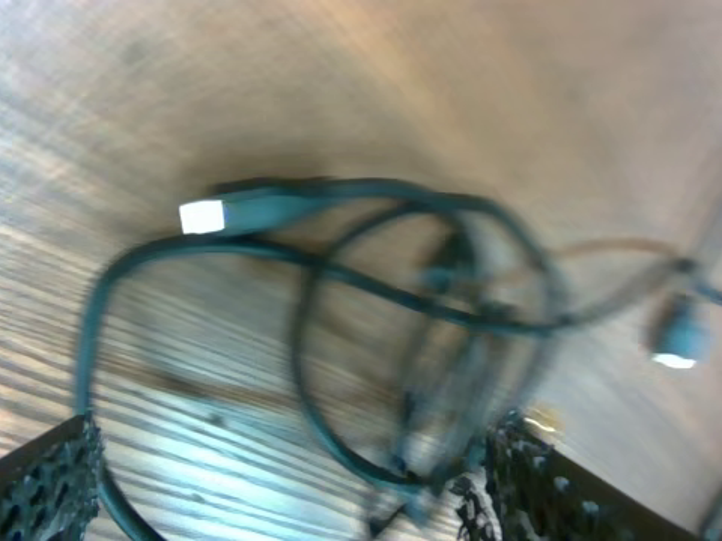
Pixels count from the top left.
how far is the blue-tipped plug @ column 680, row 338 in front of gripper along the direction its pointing Approximately 7.1 in
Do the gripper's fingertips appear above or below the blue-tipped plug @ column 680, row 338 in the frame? Below
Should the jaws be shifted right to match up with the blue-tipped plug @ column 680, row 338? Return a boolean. True
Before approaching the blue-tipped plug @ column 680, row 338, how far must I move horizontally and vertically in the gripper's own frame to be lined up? Right 9.3 in, then down 3.8 in
